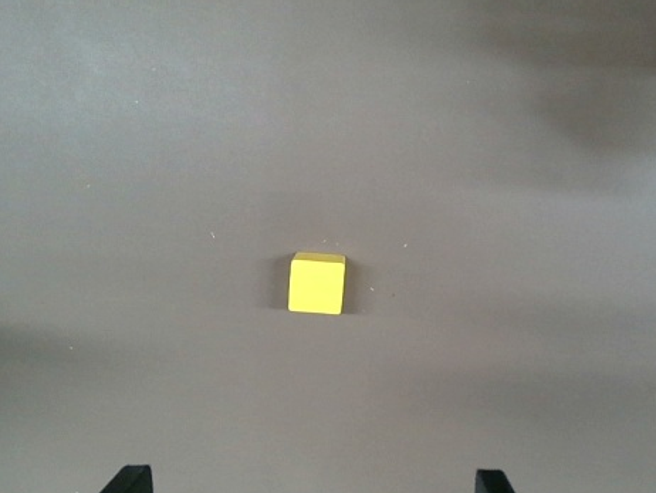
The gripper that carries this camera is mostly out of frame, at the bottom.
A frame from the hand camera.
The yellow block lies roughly 352 mm from the fingertips.
